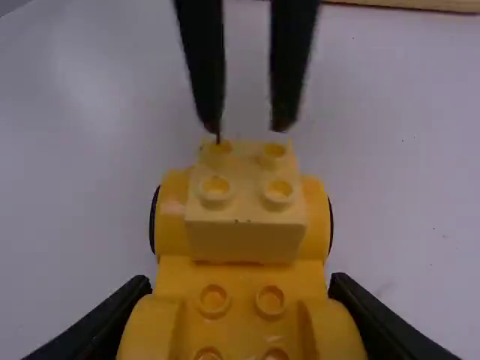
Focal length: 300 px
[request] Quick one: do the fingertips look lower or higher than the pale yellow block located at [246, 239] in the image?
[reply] lower
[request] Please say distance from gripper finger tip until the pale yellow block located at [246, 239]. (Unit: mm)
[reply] 23
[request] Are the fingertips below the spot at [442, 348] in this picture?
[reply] no
